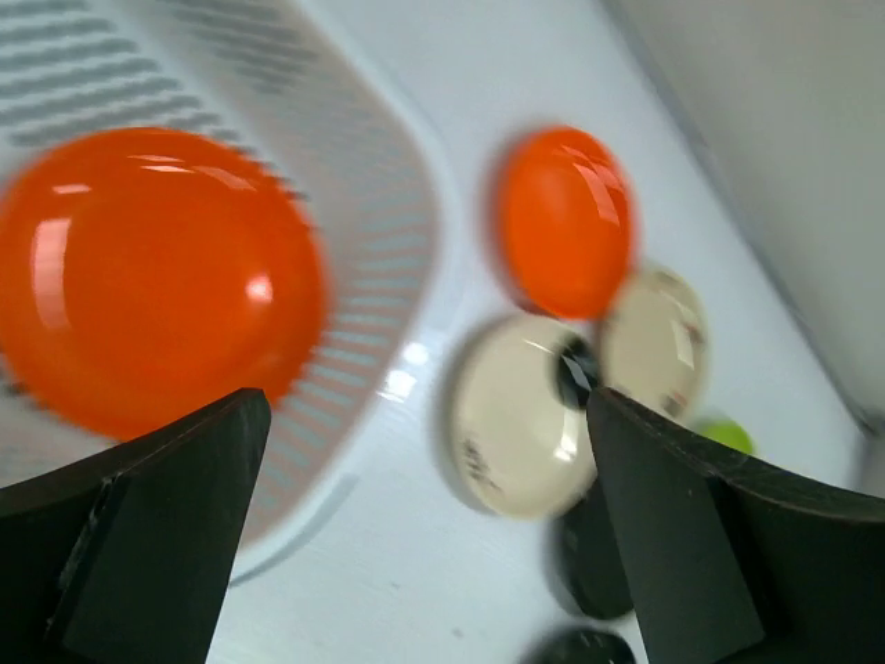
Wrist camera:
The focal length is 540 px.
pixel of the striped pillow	Striped pillow not found
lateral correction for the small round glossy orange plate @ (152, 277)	Left
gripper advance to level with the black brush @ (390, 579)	Not found
